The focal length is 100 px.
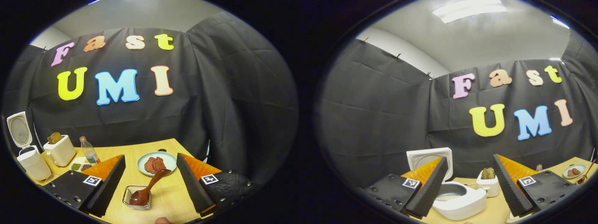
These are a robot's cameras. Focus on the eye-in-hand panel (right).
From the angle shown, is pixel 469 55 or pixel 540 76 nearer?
pixel 540 76

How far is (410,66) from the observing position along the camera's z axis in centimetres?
116.3

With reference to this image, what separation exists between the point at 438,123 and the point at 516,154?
0.903m

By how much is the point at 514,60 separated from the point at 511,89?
20.81 inches

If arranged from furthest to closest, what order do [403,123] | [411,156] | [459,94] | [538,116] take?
[459,94] → [403,123] → [538,116] → [411,156]

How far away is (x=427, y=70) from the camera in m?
2.369

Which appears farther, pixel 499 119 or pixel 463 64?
pixel 463 64

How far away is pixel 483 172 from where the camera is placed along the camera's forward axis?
519mm

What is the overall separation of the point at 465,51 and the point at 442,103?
6.690ft

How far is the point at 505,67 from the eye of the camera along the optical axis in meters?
0.932

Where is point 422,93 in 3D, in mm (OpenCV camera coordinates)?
(-363, -290, 1297)

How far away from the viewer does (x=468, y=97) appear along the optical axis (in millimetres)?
1070

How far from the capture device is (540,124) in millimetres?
595

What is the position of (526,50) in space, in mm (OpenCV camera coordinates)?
(1851, -1851, 1446)

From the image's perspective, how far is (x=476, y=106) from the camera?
38.42 inches

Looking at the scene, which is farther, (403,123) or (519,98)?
(403,123)

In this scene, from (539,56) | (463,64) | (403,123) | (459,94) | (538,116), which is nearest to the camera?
(538,116)

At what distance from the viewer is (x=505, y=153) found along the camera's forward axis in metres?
0.714

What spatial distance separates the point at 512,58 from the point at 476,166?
3005 millimetres

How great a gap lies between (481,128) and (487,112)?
184mm

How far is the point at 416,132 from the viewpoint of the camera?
41.85 inches

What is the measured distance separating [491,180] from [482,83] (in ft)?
3.426

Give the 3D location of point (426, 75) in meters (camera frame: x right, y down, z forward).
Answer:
(-0.364, -0.650, 1.464)
